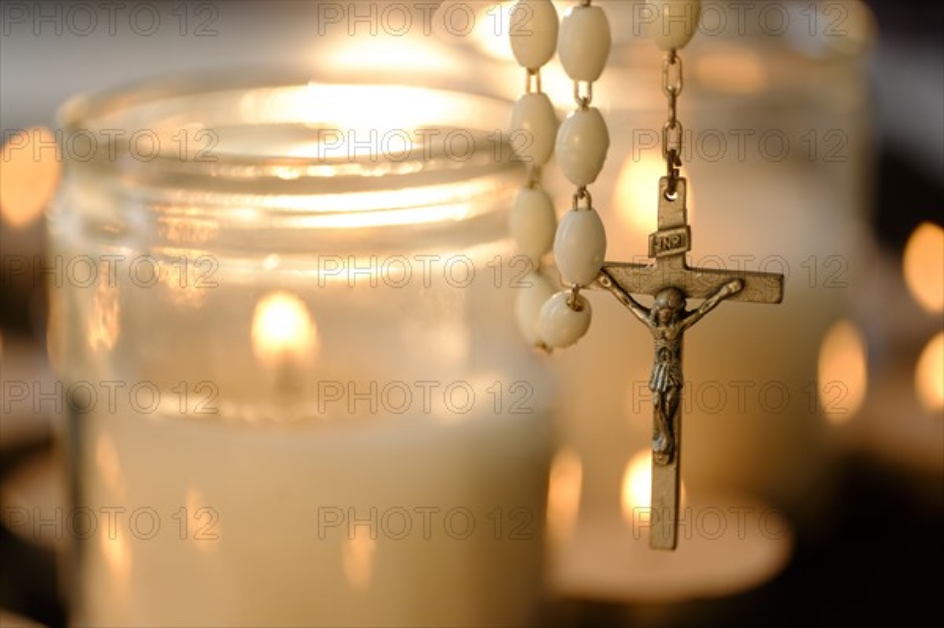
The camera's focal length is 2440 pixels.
What's the 3D distance the white oval bead at x=582, y=145 to the figure of jesus at x=669, y=353? -> The vector from the white oval bead at x=582, y=145 to the figure of jesus at x=669, y=353 has a length of 1 in.
Is the white oval bead at x=582, y=145 located more distant from the camera compared to the glass rim at x=288, y=106? Yes or no? -> No.
camera to the figure of jesus distance pls -> Relative to the camera, the figure of jesus sits at a depth of 11 in.
Does the camera see pixel x=11, y=487 at a greater distance than the crucifix? Yes or no? -> Yes.
